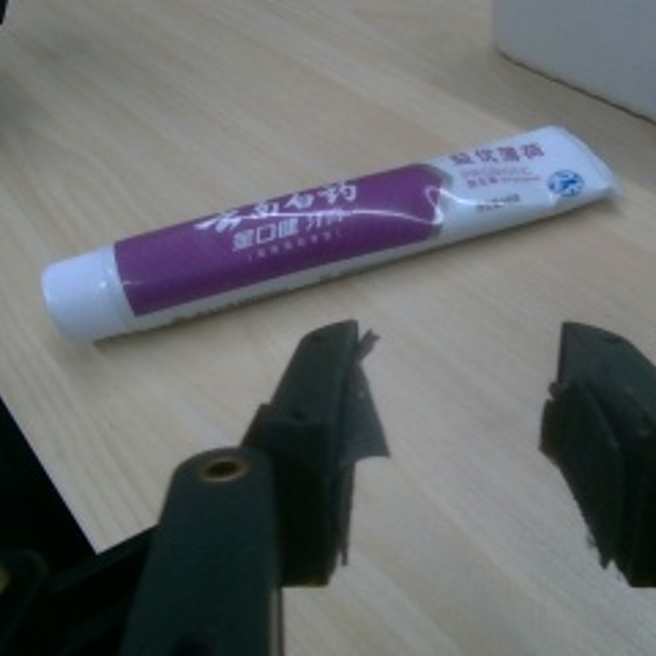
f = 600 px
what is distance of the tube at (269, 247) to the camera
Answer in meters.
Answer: 0.191 m.
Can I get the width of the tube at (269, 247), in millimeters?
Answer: 30 mm.
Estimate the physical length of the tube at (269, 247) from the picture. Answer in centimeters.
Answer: 19.6 cm.
